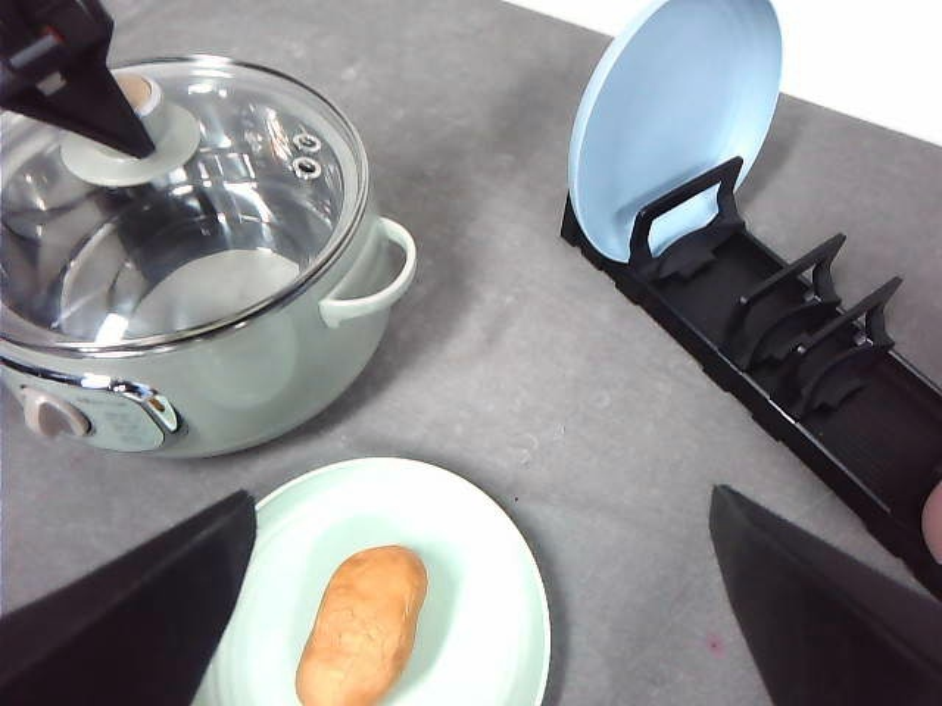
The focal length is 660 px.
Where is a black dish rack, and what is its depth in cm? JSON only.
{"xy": [829, 386], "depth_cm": 46.7}
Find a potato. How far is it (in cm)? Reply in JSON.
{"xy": [358, 647], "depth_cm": 33.1}
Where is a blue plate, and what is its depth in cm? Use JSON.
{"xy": [682, 94], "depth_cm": 48.6}
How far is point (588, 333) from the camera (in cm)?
51.0
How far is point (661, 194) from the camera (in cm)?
52.6
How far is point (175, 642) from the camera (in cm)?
8.7
